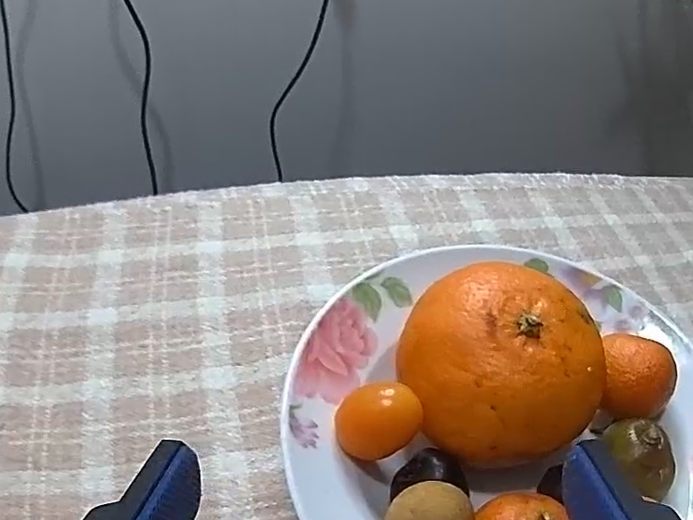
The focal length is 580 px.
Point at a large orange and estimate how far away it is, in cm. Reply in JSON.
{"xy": [498, 350], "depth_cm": 17.0}
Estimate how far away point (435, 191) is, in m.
0.328
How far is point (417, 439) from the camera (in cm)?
20.0
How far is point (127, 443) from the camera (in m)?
0.189
